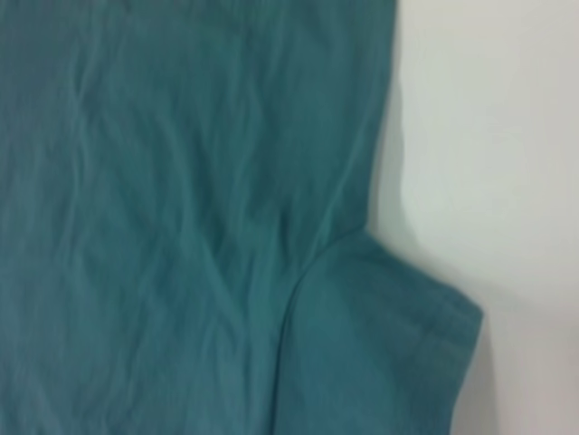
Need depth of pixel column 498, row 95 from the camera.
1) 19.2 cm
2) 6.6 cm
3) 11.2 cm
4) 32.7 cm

4

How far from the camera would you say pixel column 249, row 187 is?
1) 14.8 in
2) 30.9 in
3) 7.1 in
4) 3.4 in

1

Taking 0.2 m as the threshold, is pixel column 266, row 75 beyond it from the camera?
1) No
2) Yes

2

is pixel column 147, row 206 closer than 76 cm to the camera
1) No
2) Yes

2

